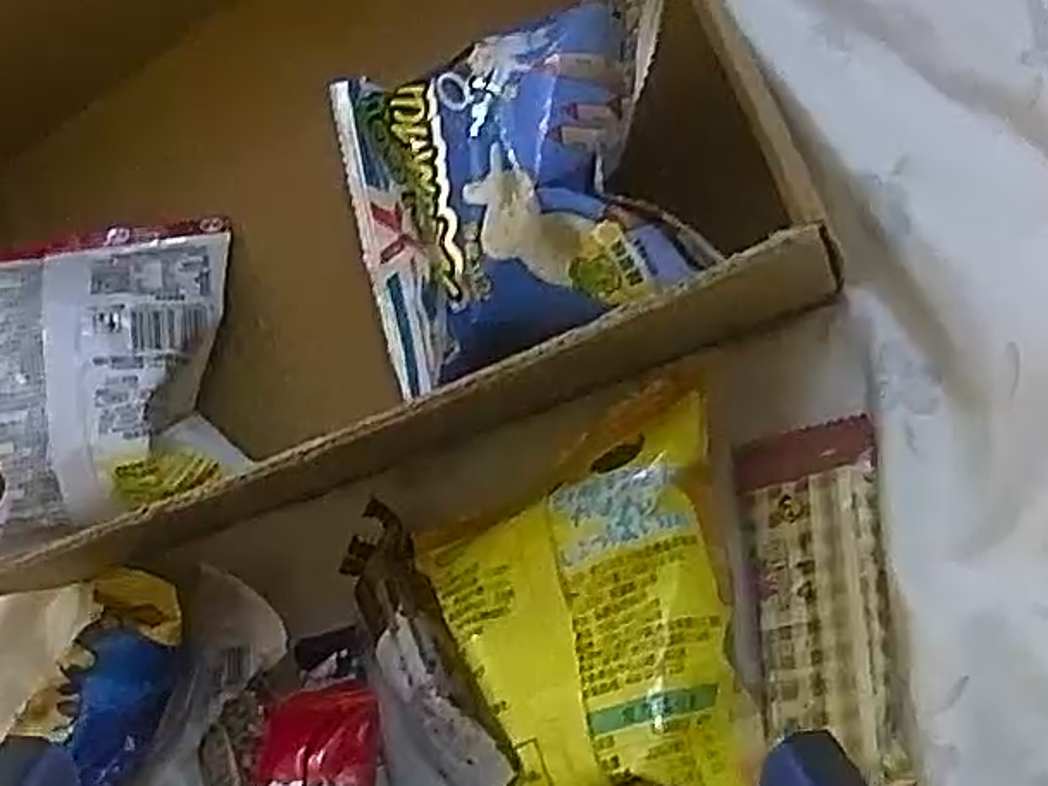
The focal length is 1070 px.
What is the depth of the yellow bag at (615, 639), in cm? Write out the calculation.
True size: about 5.5 cm
Edge pixels: (471, 669), (729, 616)
Apparent size = sqrt((729 - 471)^2 + (669 - 616)^2) = 263 px
Distance from the camera = focal length * true size / apparent size = 1070 * 5.5 / 263 = 22.4 cm
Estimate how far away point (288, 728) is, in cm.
25.6
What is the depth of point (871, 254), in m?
0.241
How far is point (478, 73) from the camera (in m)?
0.246
